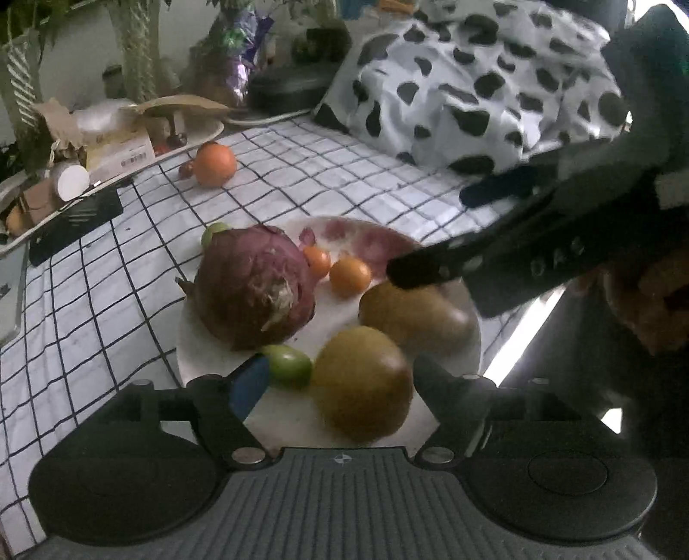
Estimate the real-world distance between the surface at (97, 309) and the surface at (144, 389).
The segment joining the surface at (97, 309) and the surface at (144, 389) has a length of 0.21 m.
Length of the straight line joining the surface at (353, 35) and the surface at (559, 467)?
Straight-line distance, the surface at (353, 35) to the surface at (559, 467): 0.72 m.
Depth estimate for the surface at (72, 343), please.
From the viewpoint of this photo, the surface at (72, 343) is 0.20 m away.
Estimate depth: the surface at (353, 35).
Relative to the camera, the surface at (353, 35) sits at a depth of 0.51 m.
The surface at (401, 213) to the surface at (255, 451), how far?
The actual distance between the surface at (401, 213) and the surface at (255, 451) is close to 0.30 m.
